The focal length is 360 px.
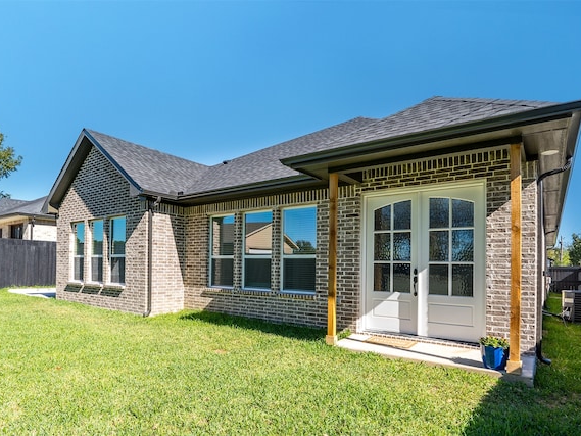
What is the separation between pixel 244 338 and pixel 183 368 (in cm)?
180

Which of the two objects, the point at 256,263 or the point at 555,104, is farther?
the point at 256,263

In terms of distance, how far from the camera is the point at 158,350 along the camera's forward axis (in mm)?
5779

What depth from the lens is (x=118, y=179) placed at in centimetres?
1010

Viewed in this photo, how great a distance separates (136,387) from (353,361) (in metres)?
2.84

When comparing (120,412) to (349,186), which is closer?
(120,412)

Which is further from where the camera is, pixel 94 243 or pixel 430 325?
pixel 94 243

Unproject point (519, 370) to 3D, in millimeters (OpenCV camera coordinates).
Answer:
(2752, 1834, 4437)

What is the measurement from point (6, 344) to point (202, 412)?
4.66 m

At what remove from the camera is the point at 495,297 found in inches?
210

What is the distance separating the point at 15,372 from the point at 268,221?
208 inches

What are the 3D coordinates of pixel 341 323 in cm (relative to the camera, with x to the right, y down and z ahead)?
(96, 199, 686)

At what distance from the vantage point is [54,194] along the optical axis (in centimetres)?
1184

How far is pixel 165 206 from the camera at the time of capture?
31.4 ft

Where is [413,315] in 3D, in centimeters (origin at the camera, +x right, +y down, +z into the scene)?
(205, 163, 613)

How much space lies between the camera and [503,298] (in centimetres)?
528

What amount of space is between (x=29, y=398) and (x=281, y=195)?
5591 mm

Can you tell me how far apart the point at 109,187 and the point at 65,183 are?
252 centimetres

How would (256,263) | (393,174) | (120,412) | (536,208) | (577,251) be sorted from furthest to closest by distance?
(577,251)
(256,263)
(393,174)
(536,208)
(120,412)

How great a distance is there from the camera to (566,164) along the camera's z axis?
221 inches

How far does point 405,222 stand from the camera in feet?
20.7

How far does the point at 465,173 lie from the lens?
225 inches

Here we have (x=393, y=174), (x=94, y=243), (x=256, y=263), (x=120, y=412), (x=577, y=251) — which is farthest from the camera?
(x=577, y=251)
